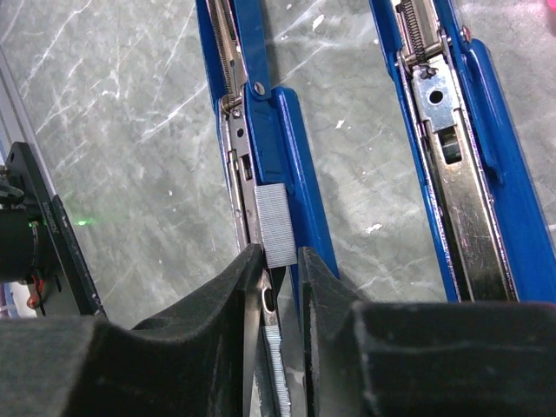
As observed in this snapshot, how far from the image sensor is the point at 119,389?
0.036 meters

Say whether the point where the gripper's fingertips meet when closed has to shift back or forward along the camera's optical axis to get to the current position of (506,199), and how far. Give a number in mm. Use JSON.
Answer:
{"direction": "back", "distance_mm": 41}

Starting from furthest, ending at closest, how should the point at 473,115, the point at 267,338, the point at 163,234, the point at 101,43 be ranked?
1. the point at 101,43
2. the point at 163,234
3. the point at 267,338
4. the point at 473,115

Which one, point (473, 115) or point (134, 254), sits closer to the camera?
point (473, 115)

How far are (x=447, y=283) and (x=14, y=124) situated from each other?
0.437 metres

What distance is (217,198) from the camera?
209 millimetres

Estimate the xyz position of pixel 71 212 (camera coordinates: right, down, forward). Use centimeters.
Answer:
(-17.0, 0.3, 31.8)

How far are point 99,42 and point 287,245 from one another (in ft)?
0.788

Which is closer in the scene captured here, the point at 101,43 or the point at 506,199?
the point at 506,199

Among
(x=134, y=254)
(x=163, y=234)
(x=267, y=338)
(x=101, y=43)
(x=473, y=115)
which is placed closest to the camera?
(x=473, y=115)

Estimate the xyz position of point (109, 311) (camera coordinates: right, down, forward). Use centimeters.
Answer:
(-12.3, 7.5, 28.1)

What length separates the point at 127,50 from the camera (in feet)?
0.866

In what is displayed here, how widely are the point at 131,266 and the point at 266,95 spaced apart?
0.539 feet

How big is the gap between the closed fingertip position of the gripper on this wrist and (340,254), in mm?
28

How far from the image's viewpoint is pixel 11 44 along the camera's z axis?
0.399 m

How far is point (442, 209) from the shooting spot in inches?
4.45

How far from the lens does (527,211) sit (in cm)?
11.0

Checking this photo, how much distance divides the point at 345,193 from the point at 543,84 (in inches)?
3.11

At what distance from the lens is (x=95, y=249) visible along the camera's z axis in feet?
0.963

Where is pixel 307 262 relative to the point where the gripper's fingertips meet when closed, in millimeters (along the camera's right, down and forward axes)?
(8, -1, -31)

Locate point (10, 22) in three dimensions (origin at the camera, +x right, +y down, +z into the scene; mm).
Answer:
(-278, -194, 401)

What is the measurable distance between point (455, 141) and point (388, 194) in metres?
0.042

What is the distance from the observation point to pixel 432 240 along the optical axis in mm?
138

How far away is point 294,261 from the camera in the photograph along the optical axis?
14.9 cm

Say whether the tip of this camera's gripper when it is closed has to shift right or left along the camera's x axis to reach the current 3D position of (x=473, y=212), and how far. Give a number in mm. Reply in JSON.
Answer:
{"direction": "right", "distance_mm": 55}

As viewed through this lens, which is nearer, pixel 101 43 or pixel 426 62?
pixel 426 62

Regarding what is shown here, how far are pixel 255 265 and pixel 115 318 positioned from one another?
19.9cm
